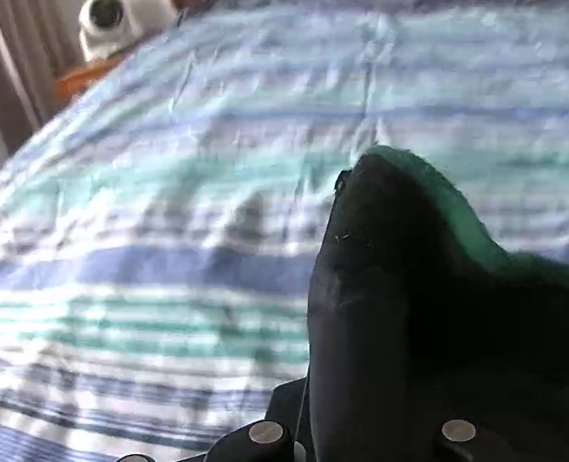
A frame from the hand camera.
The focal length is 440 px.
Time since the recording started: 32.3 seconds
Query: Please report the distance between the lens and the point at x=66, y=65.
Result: approximately 179.9 cm
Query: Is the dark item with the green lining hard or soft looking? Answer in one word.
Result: Soft
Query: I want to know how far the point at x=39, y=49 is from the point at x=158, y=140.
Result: approximately 165.5 cm
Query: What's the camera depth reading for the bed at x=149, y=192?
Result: approximately 48.3 cm
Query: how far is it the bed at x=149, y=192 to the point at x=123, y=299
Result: approximately 17.1 cm
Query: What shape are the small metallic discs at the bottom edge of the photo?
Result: Round, slightly oval
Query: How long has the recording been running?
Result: The recording has been running for 32.3 seconds.
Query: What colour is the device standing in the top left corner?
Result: White with a dark front
